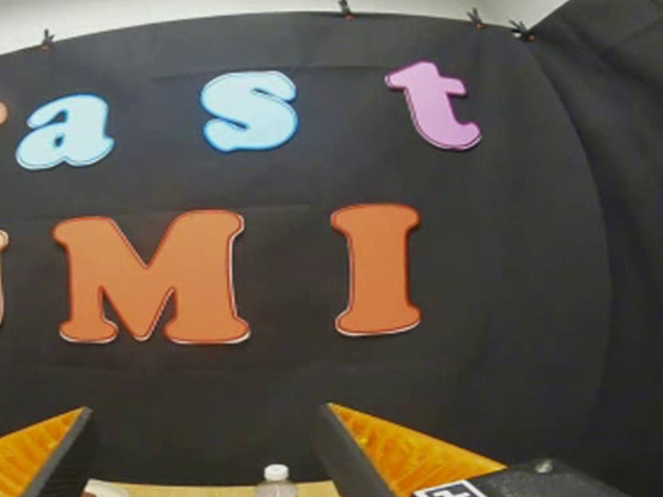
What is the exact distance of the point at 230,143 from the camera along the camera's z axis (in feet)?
2.546

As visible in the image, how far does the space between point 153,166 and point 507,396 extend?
88.9 centimetres

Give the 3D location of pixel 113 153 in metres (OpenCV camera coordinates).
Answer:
(-0.405, -0.217, 0.736)

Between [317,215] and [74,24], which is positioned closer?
[317,215]

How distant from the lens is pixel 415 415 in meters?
0.774

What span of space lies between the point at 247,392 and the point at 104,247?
1.323ft

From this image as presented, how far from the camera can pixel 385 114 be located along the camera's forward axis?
0.832 m

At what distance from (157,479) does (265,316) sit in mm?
436

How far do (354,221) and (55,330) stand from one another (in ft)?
2.004

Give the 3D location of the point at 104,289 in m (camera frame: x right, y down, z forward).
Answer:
(-0.405, 0.085, 0.701)

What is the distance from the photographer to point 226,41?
80.1cm

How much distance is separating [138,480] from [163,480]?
5.3 centimetres

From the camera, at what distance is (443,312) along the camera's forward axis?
0.804m

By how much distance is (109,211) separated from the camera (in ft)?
2.367

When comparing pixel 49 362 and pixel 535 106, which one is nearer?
pixel 49 362

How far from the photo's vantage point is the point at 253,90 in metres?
0.794

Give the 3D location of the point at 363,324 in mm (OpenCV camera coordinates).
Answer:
(63, 152, 771)

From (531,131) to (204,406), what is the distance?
0.955 m

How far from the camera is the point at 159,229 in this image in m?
0.732

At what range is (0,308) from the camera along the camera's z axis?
667mm
